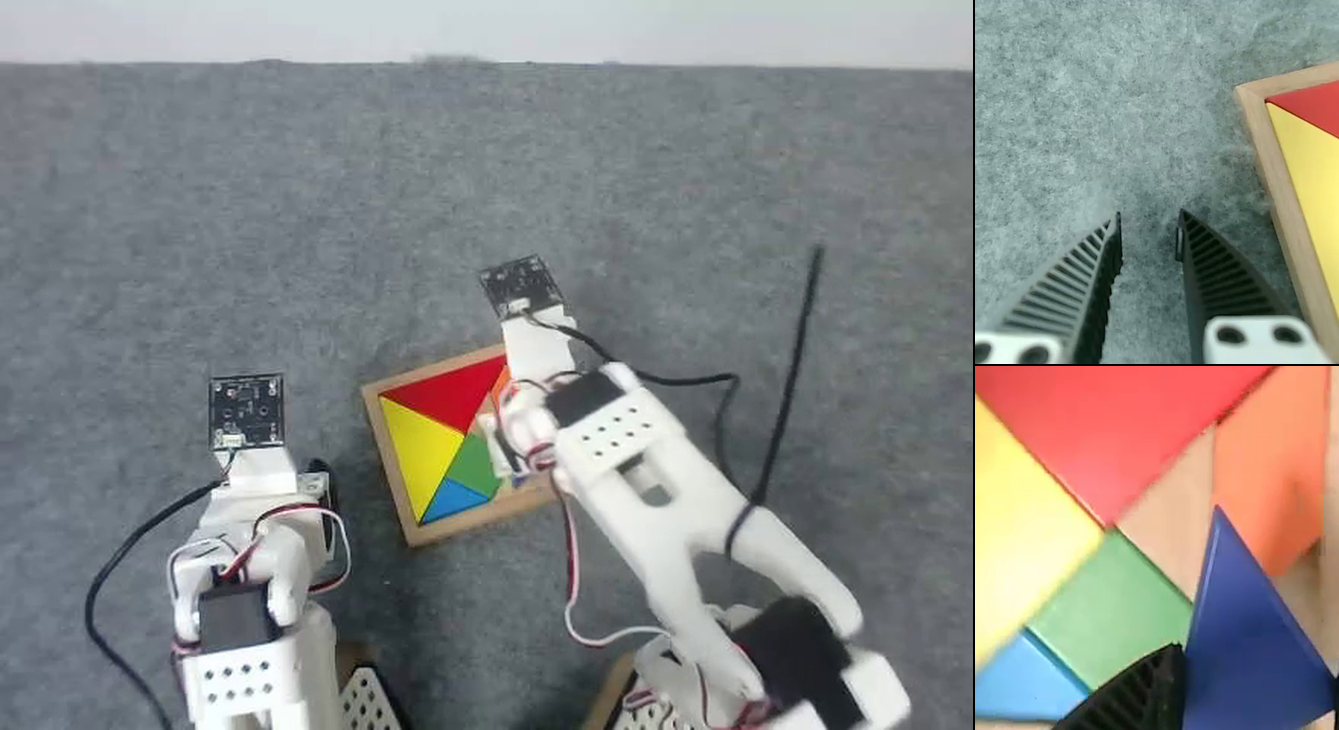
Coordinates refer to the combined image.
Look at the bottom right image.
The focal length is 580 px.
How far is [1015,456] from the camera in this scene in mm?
149

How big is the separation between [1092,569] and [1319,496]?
58mm

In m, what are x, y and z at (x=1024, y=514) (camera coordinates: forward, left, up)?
(0.151, 0.032, 0.008)

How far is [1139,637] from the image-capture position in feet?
0.477

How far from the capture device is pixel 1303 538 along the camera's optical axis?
13.4 cm

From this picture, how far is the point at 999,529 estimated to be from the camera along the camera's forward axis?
153 mm

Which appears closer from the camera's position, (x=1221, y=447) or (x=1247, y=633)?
(x=1247, y=633)

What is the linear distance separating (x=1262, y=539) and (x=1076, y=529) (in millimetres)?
46

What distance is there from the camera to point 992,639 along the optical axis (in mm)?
158

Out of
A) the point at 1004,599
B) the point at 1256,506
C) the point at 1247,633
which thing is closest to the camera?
the point at 1247,633

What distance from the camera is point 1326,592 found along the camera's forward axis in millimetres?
134

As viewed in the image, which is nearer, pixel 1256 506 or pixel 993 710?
pixel 1256 506

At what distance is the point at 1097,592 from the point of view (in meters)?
0.148

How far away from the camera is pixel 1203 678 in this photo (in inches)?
4.63

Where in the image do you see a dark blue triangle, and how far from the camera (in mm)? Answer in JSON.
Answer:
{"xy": [1243, 639], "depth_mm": 113}

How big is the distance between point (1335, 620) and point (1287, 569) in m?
0.017

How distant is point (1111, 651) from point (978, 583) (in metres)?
0.038

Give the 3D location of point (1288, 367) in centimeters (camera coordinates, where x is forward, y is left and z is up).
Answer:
(13.0, -3.0, 4.1)
